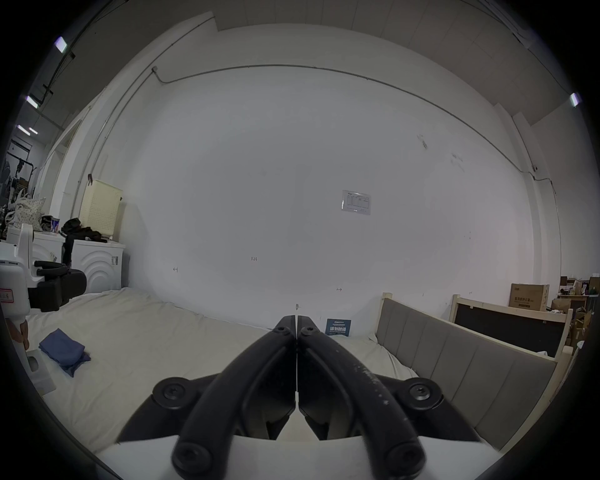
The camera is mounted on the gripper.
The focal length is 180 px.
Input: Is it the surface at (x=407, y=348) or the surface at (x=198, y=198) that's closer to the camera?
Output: surface at (x=407, y=348)
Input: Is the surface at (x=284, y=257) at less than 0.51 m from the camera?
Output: no
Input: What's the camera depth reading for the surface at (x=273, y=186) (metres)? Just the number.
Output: 1.25
